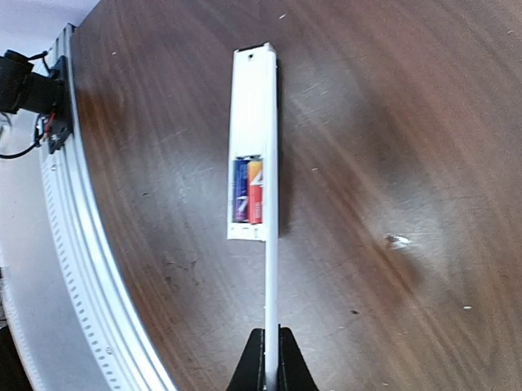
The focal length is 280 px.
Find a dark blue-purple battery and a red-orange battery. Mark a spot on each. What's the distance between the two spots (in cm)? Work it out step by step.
Dark blue-purple battery: at (240, 215), depth ~ 19.1 cm
Red-orange battery: at (254, 164), depth ~ 19.0 cm
Difference across the image ~ 3.6 cm
Depth difference = 19.1 - 19.0 = 0.1 cm
Straight-line distance = sqrt(difference across the image**2 + depth difference**2) = sqrt(3.6**2 + 0.1**2) = 3.6 cm
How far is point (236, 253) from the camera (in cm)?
21.4
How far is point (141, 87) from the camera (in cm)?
27.7
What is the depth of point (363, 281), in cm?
17.7
